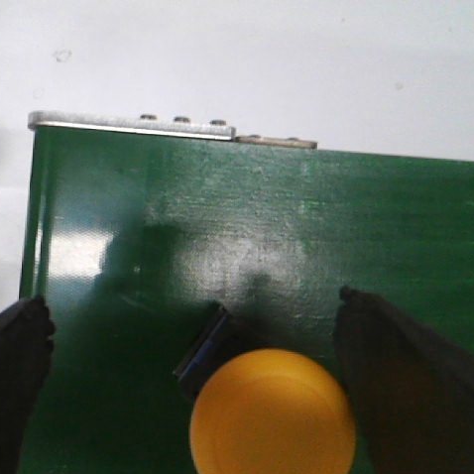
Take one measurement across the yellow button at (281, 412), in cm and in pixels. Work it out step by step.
Physical size ~ 3.6 cm
Opposite edges: (192, 412), (350, 412)
Size in pixels = 350 - 192 = 158 px
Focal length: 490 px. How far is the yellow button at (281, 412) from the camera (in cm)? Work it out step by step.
Depth = focal length * physical size / size in pixels = 490 * 3.6 / 158 = 11.2 cm
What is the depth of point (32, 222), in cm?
19.0
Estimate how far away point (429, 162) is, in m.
0.195
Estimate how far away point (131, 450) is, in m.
0.184
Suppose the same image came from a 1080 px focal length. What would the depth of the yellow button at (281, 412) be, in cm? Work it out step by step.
Depth = focal length * physical size / size in pixels = 1080 * 3.6 / 158 = 24.6 cm
